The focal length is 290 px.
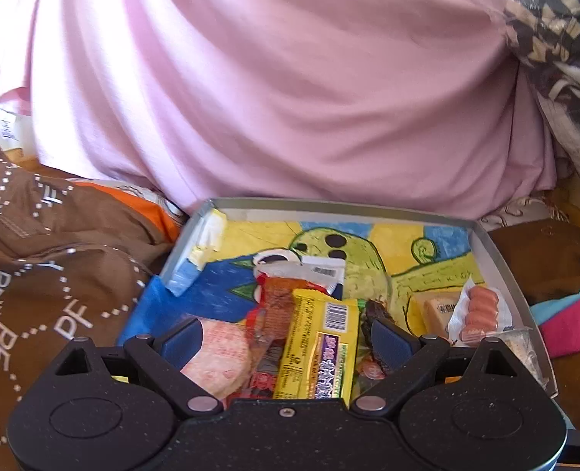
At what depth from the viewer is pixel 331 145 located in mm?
336

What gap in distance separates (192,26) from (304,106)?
190 millimetres

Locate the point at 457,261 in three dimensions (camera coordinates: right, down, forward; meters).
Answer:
(0.200, 0.029, 0.300)

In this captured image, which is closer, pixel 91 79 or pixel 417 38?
pixel 91 79

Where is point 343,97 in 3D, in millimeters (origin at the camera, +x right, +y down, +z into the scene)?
(66, -172, 323)

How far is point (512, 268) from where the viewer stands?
25.7cm

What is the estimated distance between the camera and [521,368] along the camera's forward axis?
0.061 m

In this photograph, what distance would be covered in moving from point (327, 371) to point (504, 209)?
369 millimetres

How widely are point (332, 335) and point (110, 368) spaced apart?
151 millimetres

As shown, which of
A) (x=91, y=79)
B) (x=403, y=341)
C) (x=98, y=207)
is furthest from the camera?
(x=91, y=79)

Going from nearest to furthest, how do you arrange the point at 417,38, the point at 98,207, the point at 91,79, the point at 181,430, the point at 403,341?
1. the point at 181,430
2. the point at 403,341
3. the point at 98,207
4. the point at 91,79
5. the point at 417,38

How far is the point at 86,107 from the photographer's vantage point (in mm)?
291

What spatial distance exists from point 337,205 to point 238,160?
0.130 meters

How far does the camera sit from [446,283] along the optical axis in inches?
10.81

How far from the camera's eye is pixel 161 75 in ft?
0.980

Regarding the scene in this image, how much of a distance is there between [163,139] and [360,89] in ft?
0.833

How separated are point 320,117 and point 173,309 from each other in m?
0.269

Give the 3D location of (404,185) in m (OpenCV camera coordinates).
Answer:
(0.148, -0.066, 0.348)

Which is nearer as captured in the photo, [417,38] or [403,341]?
[403,341]

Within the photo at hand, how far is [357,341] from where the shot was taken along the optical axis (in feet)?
0.648

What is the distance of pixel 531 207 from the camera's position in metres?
0.311

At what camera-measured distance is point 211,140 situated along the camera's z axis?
1.080ft

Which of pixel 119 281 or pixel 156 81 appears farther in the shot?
pixel 156 81
